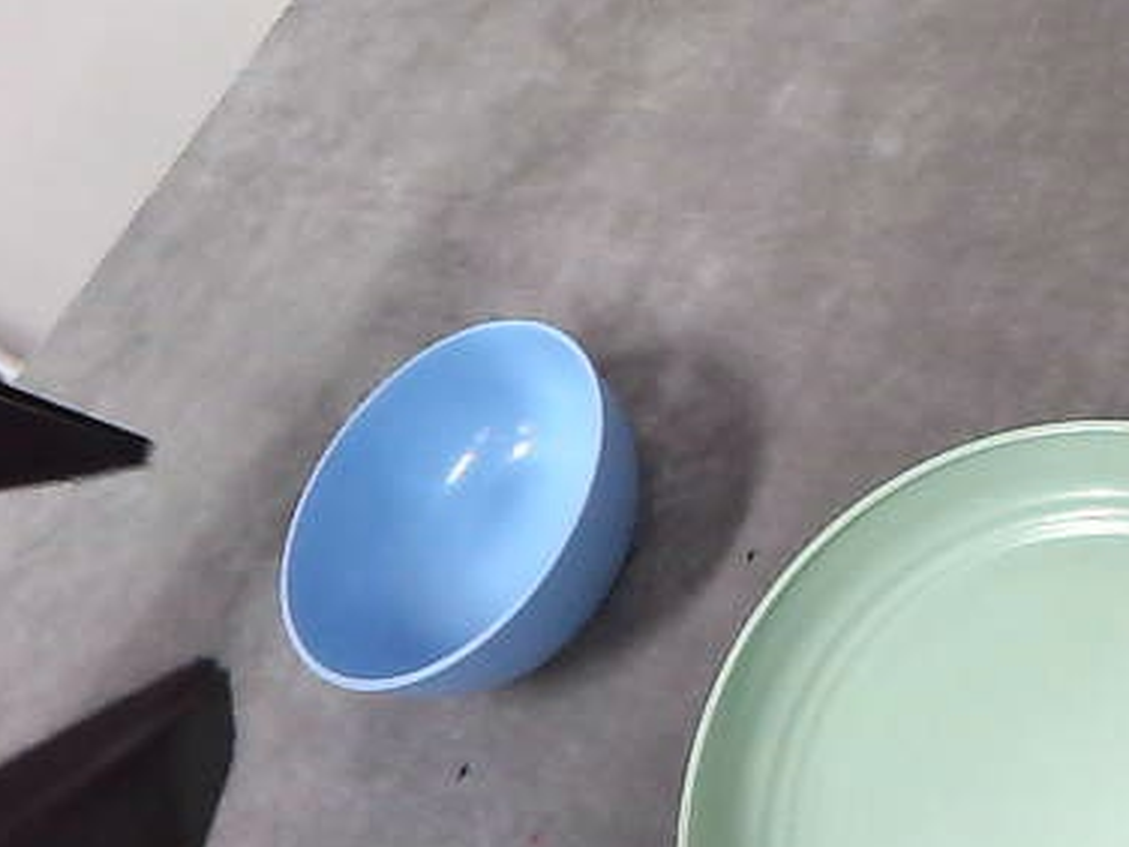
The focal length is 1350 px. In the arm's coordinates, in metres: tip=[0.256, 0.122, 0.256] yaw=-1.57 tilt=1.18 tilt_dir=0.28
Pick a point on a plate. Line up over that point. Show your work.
Plate: pixel (1082, 773)
Where the gripper would land: below the image
Offset right in the image ≈ -0.039 m
Offset up in the image ≈ 0.092 m
Image right, in the arm's axes = (cos(yaw), sin(yaw)) = (cos(-1.57), sin(-1.57)) = (0.001, -1.000)
Image up, in the arm's axes = (-sin(yaw), cos(yaw)) = (1.000, 0.001)
Move = offset right × image right + offset up × image up = -0.039 × (0.001, -1.000) + 0.092 × (1.000, 0.001) = (0.092, 0.039) m
Goal = tip + move = (0.256, 0.122) + (0.092, 0.039) = (0.348, 0.161) m
Distance to move = √(0.092² + 0.039²) = 0.100 m
Lined up already (within 0.02 m)? 0.100 ≥ 0.02, so no
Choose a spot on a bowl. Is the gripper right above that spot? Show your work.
Bowl: pixel (460, 509)
Where the gripper would land: below the image
Offset right in the image ≈ -0.246 m
Offset up in the image ≈ 0.235 m
Image right, in the arm's axes = (cos(yaw), sin(yaw)) = (cos(-1.57), sin(-1.57)) = (0.001, -1.000)
Image up, in the arm's axes = (-sin(yaw), cos(yaw)) = (1.000, 0.001)
Move = offset right × image right + offset up × image up = -0.246 × (0.001, -1.000) + 0.235 × (1.000, 0.001) = (0.235, 0.246) m
Goal = tip + move = (0.256, 0.122) + (0.235, 0.246) = (0.491, 0.368) m
Distance to move = √(0.235² + 0.246²) = 0.340 m
Lined up (within 0.02 m)? 0.340 ≥ 0.02, so no
